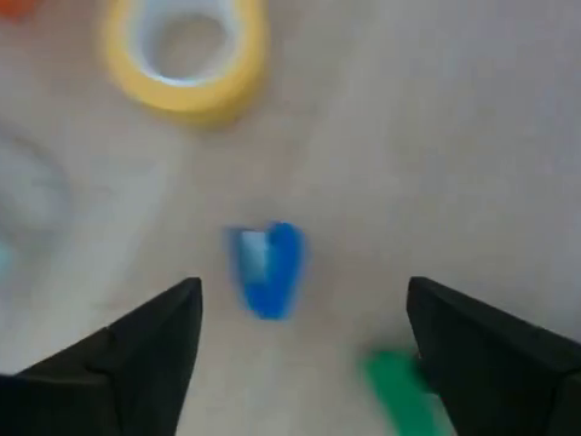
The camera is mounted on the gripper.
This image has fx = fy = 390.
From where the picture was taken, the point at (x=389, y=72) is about 17.5 centimeters away.
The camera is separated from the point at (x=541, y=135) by 17.8 centimeters.
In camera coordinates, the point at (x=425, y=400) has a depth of 15.0 centimeters.
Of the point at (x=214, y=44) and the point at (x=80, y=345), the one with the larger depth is the point at (x=214, y=44).
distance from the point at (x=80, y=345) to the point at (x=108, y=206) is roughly 11.4 centimeters
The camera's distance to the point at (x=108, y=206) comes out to 16.7 centimeters.
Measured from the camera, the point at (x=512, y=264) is 17.6 centimeters away.
